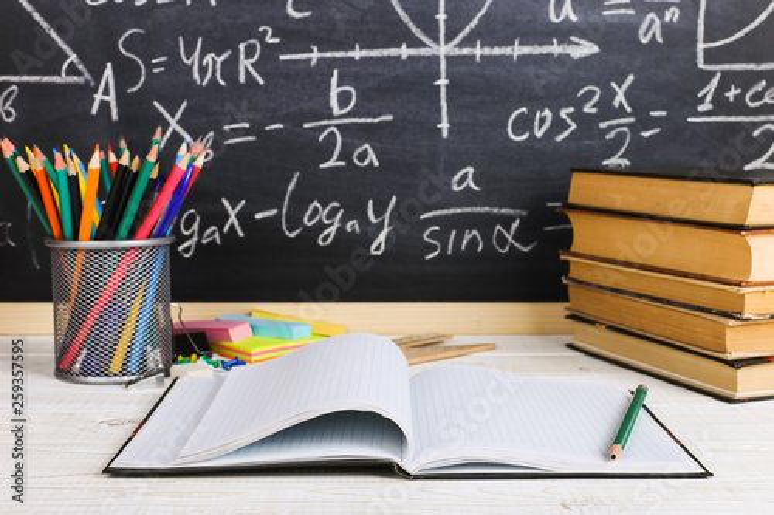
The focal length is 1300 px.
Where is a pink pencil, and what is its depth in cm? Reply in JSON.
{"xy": [98, 308], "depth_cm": 85.2}
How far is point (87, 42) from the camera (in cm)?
101.2
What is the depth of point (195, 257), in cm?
103.5
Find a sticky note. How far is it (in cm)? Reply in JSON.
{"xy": [260, 347], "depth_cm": 92.6}
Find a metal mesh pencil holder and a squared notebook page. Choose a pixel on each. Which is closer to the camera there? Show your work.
Metal mesh pencil holder: at (110, 310), depth ≈ 85.4 cm
Squared notebook page: at (533, 422), depth ≈ 75.0 cm
Comparison: 75.0 < 85.4
Closer: squared notebook page
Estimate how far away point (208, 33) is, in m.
1.015
